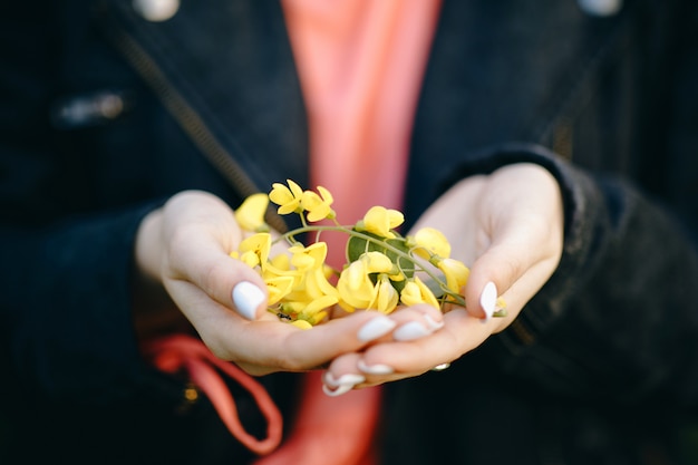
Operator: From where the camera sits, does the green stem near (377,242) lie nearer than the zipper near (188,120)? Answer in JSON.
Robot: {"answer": true}
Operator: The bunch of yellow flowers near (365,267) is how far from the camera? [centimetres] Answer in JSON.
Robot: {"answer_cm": 39.3}
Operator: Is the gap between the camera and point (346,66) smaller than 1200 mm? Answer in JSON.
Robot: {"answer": true}
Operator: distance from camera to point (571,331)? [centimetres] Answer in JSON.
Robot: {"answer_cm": 53.4}
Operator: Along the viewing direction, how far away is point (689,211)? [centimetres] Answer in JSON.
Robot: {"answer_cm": 64.6}
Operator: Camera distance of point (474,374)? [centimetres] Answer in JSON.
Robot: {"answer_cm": 60.7}
